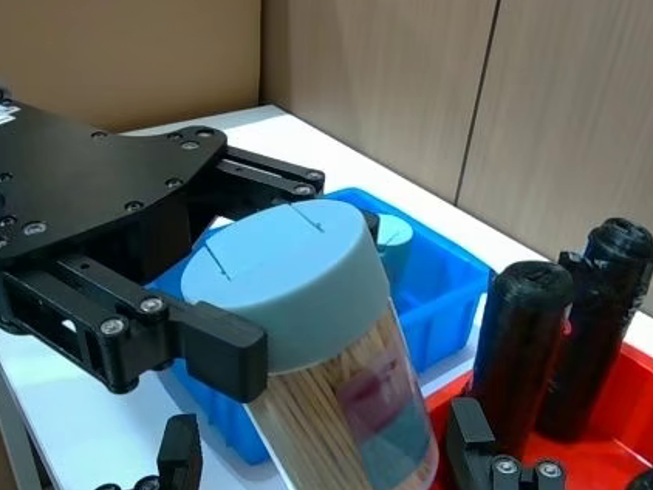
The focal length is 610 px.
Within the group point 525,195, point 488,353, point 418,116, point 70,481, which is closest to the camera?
point 488,353

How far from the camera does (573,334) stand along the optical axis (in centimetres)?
39.1

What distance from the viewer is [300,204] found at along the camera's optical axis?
16.7cm

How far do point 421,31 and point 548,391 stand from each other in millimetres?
433

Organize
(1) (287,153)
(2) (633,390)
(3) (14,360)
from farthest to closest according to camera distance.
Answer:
(1) (287,153) > (3) (14,360) > (2) (633,390)

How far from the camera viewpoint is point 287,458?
161 millimetres

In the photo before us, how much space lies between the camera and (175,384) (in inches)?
17.57

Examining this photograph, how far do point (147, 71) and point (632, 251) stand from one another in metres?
0.664

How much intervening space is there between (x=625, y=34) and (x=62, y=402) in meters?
0.534

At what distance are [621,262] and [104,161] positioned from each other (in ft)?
0.982

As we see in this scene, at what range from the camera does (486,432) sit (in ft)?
0.552

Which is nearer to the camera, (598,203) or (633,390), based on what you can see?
(633,390)

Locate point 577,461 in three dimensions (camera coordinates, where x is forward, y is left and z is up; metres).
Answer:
(0.418, -0.170, -0.147)

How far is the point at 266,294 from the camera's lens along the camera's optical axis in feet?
0.448

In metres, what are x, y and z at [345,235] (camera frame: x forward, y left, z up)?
(0.146, -0.005, 0.002)

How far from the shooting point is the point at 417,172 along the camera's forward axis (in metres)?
0.755

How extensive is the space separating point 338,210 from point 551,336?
0.195m

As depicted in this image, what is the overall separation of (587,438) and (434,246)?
0.181 meters

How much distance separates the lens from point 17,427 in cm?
88.1

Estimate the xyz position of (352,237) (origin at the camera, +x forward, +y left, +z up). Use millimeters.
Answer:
(144, -6, 2)

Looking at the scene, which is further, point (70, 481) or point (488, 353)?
point (70, 481)

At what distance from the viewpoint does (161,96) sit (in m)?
0.843

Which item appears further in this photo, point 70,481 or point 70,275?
point 70,481
